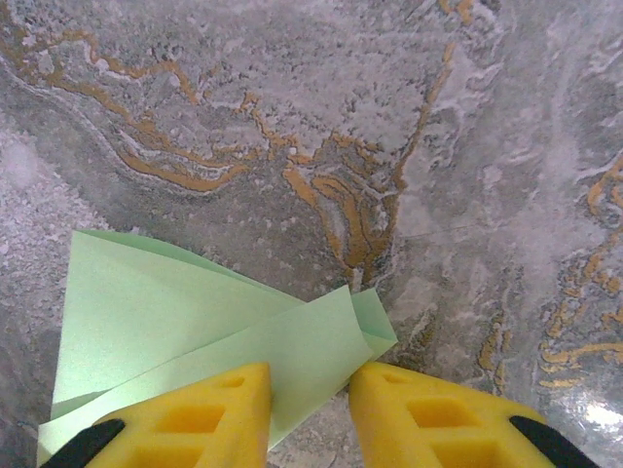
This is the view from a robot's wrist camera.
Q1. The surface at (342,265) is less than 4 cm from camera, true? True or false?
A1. false

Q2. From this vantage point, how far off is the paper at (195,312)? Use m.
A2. I'd estimate 0.097 m.

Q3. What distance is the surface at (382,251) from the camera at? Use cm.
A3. Maybe 8.4 cm.

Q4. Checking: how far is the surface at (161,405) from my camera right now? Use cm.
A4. Looks like 7.0 cm.

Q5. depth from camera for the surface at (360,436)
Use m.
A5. The camera is 0.090 m from the surface at (360,436).

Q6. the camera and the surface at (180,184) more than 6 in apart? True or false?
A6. false

